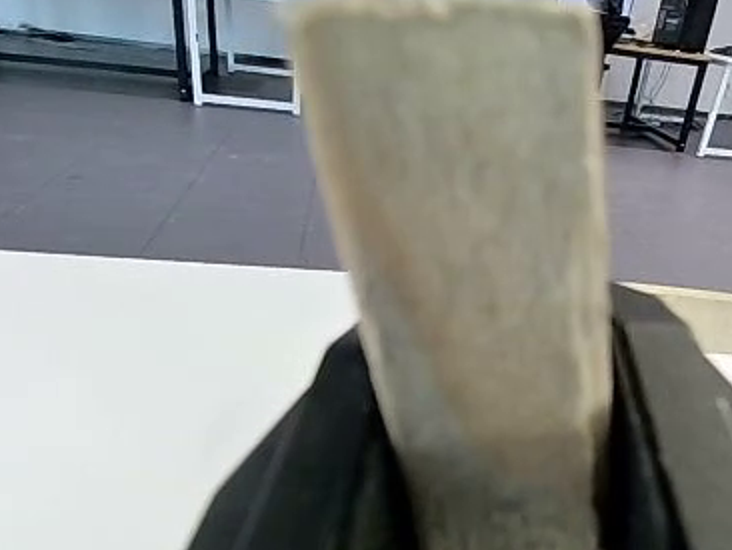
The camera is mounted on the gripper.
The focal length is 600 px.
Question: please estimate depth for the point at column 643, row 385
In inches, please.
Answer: 2.3

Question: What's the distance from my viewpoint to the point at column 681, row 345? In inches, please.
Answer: 2.5

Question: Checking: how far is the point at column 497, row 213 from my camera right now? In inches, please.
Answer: 2.2

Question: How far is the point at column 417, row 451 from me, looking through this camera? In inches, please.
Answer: 2.5

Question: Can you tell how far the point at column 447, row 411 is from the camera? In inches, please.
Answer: 2.4

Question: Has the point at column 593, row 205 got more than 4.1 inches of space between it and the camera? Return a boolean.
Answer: false

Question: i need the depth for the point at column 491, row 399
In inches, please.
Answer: 2.4

